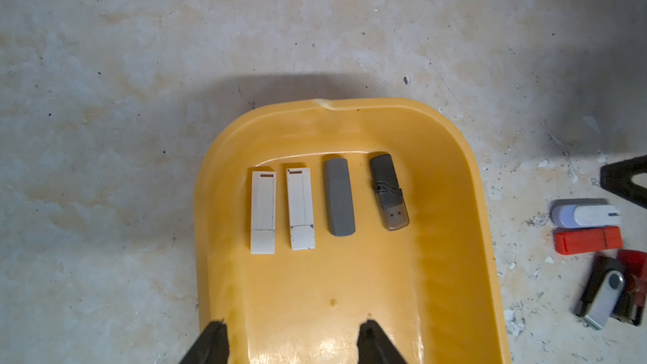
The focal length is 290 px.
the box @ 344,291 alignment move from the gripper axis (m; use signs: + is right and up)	(0.034, -0.083)
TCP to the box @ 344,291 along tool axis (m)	0.091
